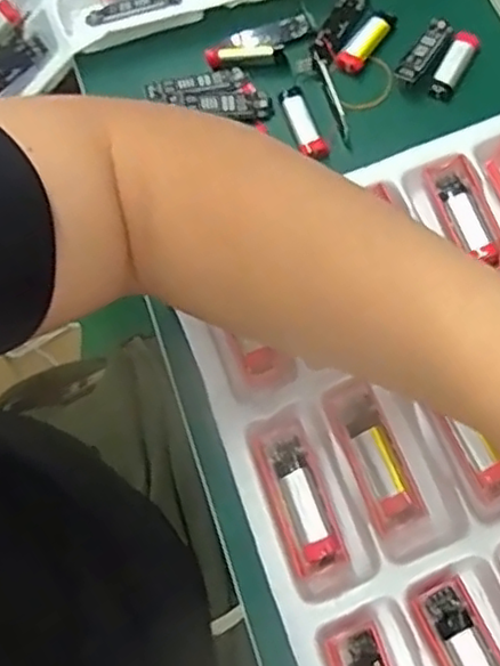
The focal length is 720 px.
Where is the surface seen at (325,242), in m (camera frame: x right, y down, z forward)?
(0.031, -0.035, 0.277)

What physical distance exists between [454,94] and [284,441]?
26.3cm

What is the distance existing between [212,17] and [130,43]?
0.061 metres

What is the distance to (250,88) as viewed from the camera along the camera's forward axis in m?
0.500

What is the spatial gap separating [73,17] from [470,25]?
0.288 m

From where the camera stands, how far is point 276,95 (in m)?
0.498

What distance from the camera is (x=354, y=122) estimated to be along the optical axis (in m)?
0.476

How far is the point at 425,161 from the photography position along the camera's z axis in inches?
17.33

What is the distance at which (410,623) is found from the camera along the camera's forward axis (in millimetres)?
343

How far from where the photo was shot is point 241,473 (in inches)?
15.41

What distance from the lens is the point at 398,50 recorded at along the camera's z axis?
0.497 m

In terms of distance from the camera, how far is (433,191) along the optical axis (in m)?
0.437

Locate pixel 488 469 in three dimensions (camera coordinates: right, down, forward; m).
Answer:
(0.127, 0.072, 0.369)

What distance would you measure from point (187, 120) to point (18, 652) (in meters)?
0.222

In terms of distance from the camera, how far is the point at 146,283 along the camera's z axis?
0.312 m

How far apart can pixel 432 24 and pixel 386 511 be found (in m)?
0.344

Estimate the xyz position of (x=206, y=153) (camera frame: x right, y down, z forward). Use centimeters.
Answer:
(-1.6, -7.4, 30.2)
